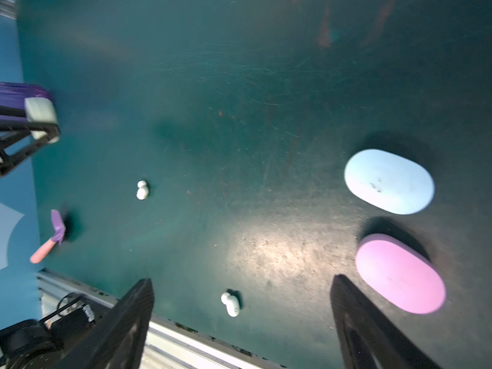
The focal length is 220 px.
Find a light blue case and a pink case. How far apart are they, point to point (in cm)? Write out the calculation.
Light blue case: at (389, 181), depth ≈ 16.6 cm
Pink case: at (400, 277), depth ≈ 16.8 cm
Offset in the image plane ≈ 7.0 cm
Depth offset = 16.8 − 16.6 = 0.2 cm
Total distance = √(offset in the image plane² + depth offset²) = √(7.0² + 0.2²) = 7.0 cm
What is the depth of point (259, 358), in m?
0.270
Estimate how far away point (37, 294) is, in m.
0.629
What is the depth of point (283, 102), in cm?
23.3
